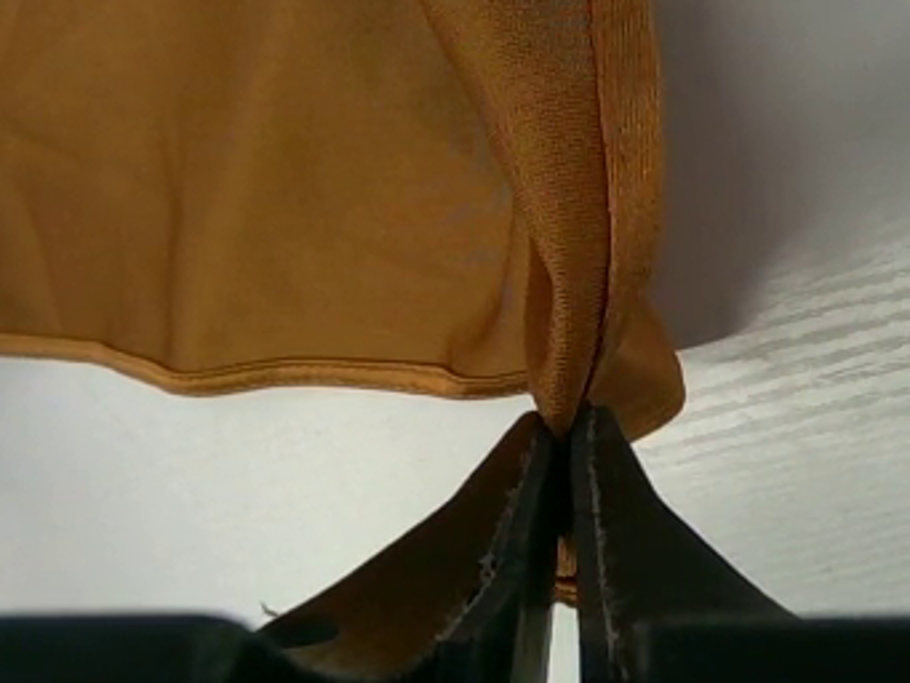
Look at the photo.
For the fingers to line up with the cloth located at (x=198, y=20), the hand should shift 9.0 cm to the left.
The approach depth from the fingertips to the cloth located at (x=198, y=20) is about 12.9 cm.
